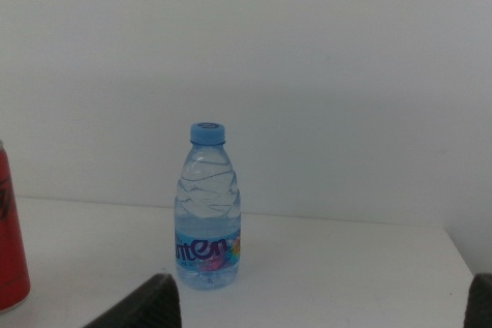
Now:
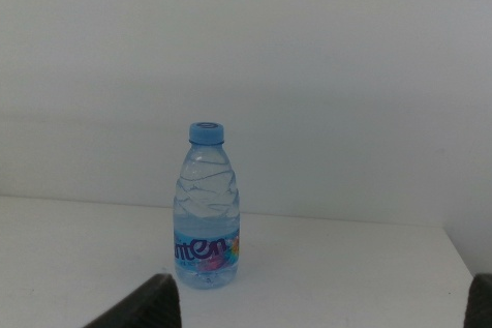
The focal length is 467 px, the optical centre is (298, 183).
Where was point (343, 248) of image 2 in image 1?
[344, 249]
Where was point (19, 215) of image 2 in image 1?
[19, 215]
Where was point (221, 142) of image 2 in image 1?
[222, 142]
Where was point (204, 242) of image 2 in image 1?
[205, 243]
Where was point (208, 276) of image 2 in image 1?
[209, 277]
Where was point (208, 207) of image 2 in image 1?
[209, 207]
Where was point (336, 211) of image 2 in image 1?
[337, 211]
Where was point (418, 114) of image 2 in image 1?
[419, 114]
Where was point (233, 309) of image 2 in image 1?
[233, 310]
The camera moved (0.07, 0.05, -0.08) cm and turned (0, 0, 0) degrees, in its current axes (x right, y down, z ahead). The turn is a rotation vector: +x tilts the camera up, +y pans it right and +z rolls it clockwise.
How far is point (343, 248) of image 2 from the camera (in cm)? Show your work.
In image 1: (344, 249)
Lens distortion: small
With the camera's turn undone = (344, 249) rotated by (0, 0, 0) degrees = (344, 249)
Shift in x = 344 − 343 = 1 px, too small to triangulate
Depth ≈ 57.9 cm
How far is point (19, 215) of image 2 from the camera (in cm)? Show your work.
In image 1: (19, 215)
Lens distortion: small
With the camera's turn undone = (19, 215) rotated by (0, 0, 0) degrees = (19, 215)
Shift in x = 19 − 19 = 0 px, too small to triangulate
Depth ≈ 58.5 cm
